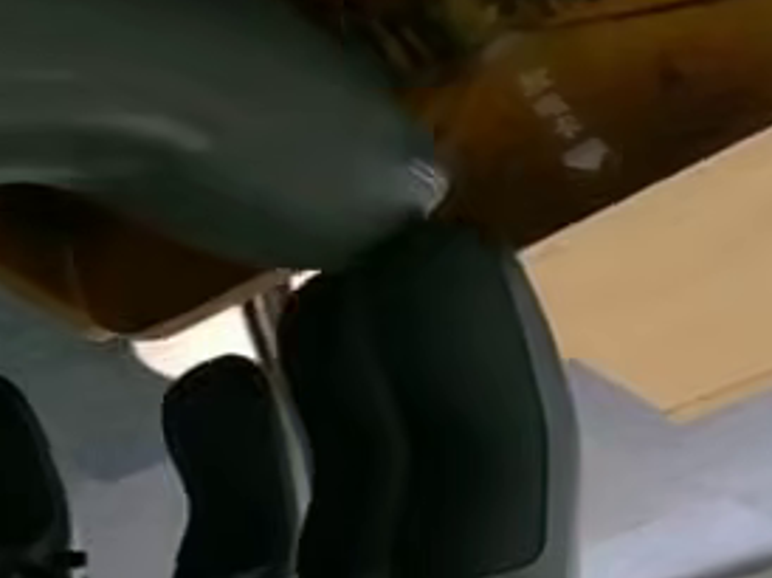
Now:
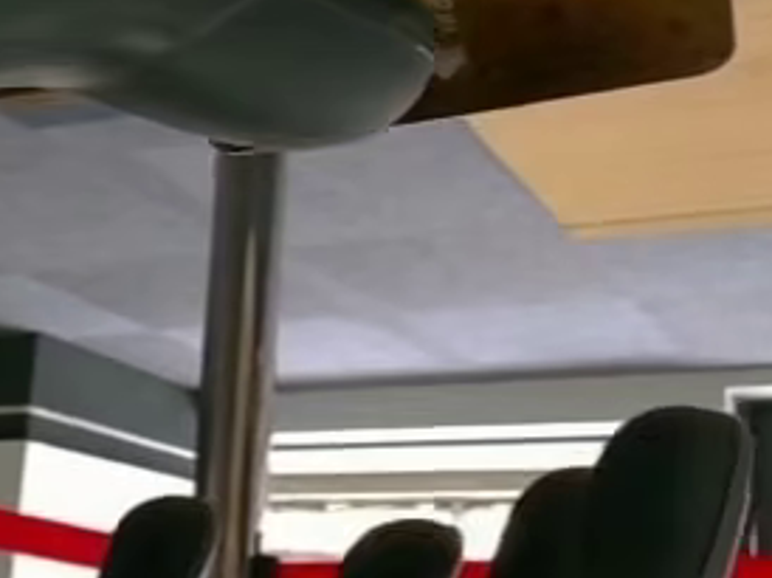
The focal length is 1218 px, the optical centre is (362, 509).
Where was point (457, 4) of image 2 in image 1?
[573, 104]
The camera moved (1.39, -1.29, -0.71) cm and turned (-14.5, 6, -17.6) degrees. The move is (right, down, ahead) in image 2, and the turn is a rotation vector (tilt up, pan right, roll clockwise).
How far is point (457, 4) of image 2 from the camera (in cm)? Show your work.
Same point in image 1: (573, 104)
Lens distortion: small
With the camera's turn undone = (573, 104) rotated by (14.5, -6, 17.6) degrees = (635, -185)
Parallax in y = -185 - 4 = -189 px
Pixels from centre = -185 - 509 = -694 px
Depth = (focal length × move down - pixels from centre × move ahead) / parallax = (1218 × (-1.29) - (-694) × (-0.71)) / (-189) = (-1571.22 - 492.74) / (-189) = -2063.96 / (-189) = 10.9 cm
